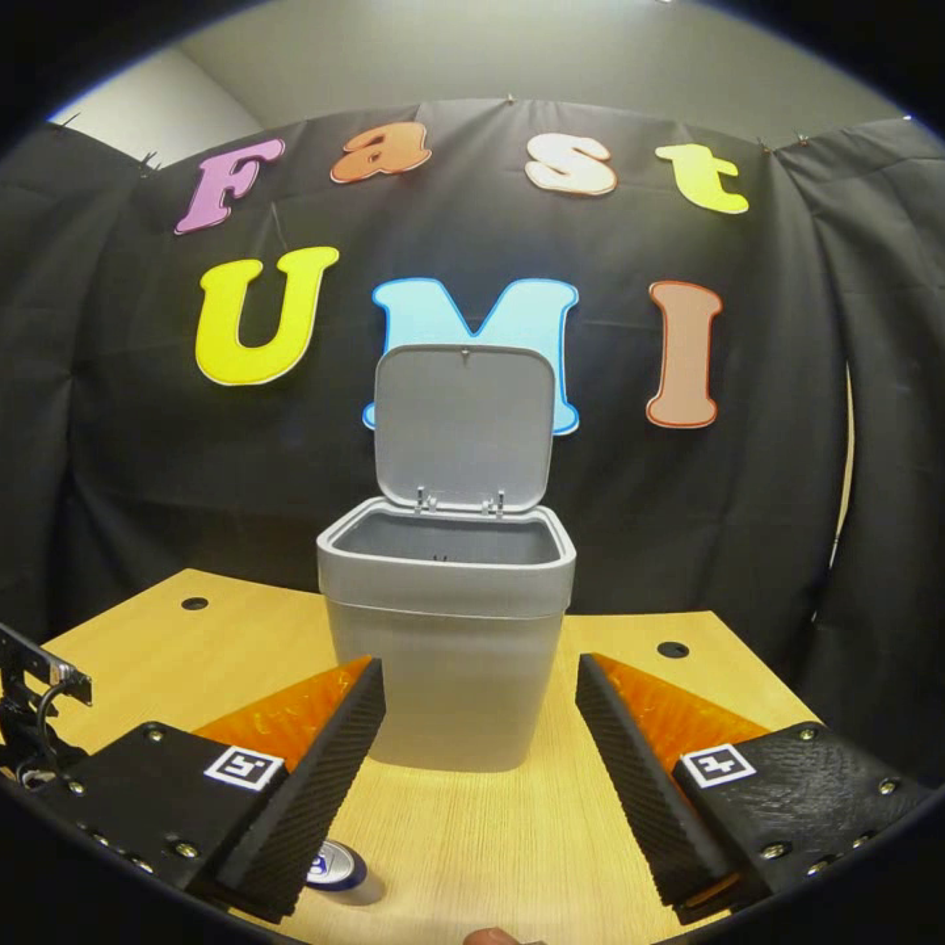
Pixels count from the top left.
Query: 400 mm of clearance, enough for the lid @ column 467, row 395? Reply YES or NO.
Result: YES
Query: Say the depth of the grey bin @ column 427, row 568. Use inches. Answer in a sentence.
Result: The grey bin @ column 427, row 568 is at a depth of 10.5 in.
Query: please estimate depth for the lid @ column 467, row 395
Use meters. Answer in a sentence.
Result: The distance from the camera to the lid @ column 467, row 395 is 0.427 m.
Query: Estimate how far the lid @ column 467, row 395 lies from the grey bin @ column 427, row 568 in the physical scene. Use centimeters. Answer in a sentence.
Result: The real-world distance between the grey bin @ column 427, row 568 and the lid @ column 467, row 395 is approximately 23.3 cm.
